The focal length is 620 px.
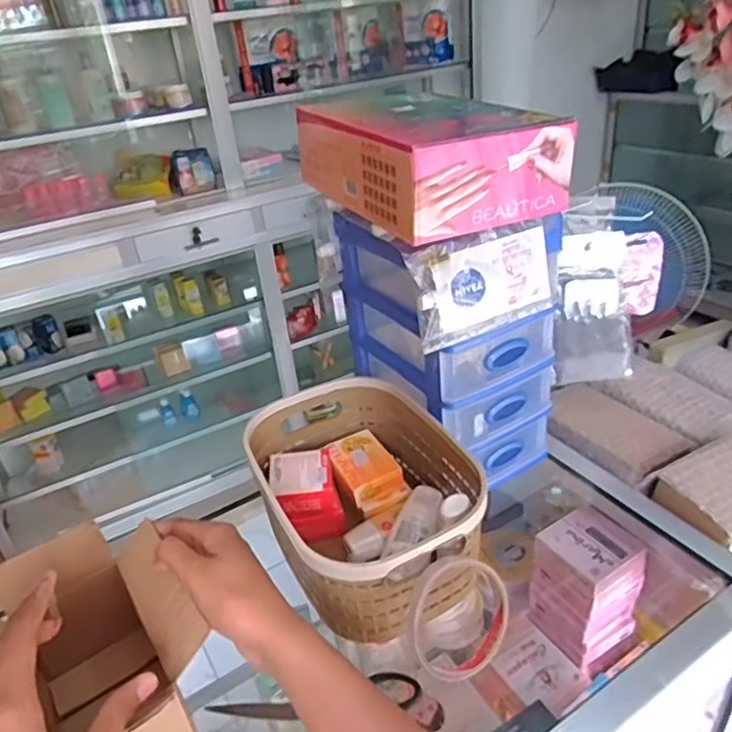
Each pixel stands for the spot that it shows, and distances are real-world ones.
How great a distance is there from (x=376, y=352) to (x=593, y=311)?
0.24 m

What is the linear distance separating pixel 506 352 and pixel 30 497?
1829mm

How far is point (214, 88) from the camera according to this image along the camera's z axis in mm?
1706

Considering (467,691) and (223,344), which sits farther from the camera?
(223,344)

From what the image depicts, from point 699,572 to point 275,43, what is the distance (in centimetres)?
188.4

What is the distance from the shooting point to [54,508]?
191.5 centimetres

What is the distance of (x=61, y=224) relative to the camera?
1.64 meters

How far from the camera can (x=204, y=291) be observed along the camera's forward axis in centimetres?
187.9

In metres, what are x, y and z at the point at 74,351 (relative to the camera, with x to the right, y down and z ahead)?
(-0.811, -0.040, 1.722)

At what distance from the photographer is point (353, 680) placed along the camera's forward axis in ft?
1.21

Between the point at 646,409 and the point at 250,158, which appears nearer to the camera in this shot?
the point at 646,409

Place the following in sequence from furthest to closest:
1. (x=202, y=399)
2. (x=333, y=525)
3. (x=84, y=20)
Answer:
(x=202, y=399)
(x=84, y=20)
(x=333, y=525)

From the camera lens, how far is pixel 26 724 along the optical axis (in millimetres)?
285

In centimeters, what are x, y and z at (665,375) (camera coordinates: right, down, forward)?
(34.7, 1.1, 71.7)

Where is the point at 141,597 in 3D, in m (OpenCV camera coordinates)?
(-0.159, 0.164, 0.439)

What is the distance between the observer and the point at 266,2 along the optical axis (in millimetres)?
1804

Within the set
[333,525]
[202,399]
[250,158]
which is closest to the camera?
[333,525]

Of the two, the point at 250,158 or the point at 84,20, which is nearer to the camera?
the point at 84,20

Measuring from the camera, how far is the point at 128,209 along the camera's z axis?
1.70 metres

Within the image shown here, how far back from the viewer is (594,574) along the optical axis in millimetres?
583

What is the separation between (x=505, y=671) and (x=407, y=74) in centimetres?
203.5

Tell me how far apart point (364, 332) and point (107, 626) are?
1.135 feet

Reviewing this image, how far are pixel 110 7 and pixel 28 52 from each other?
0.761 ft
